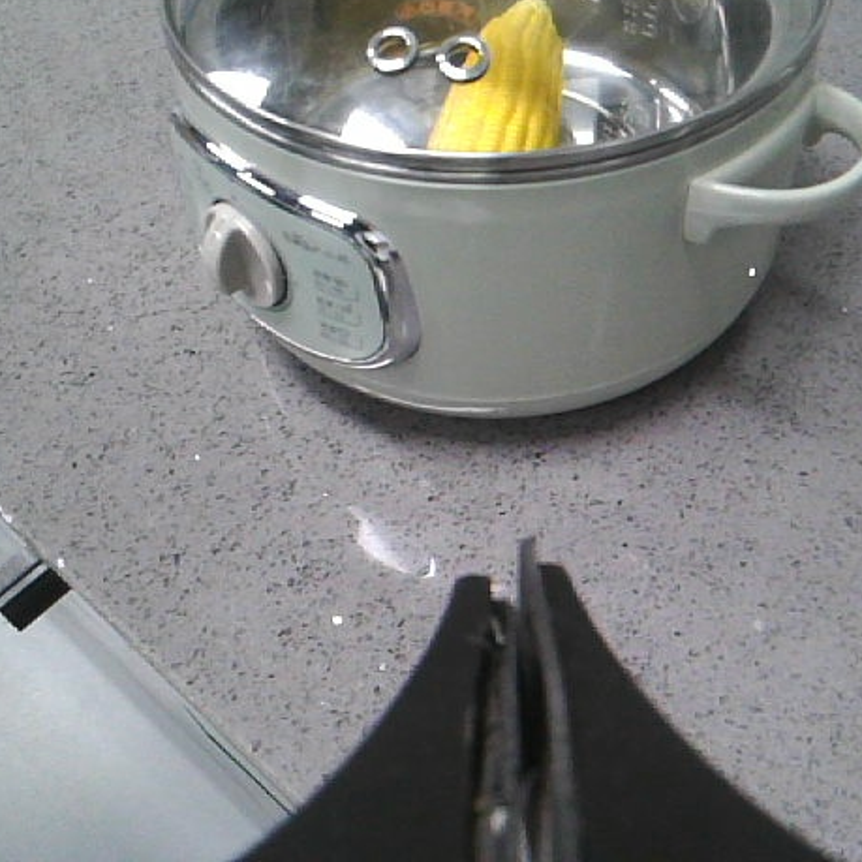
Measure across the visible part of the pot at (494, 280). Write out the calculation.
Real span ≈ 23.1 cm
Edge pixels: (184, 188), (857, 188)
Span in pixels = 857 - 184 = 673 px
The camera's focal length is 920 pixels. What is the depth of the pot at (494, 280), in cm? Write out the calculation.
Distance from the camera = focal length * real span / span in pixels = 920 * 23.1 / 673 = 31.6 cm
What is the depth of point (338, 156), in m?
0.28
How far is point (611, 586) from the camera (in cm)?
33.5
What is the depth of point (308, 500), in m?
0.36
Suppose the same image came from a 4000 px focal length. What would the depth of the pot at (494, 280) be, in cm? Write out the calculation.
Distance from the camera = focal length * real span / span in pixels = 4000 * 23.1 / 673 = 137.3 cm
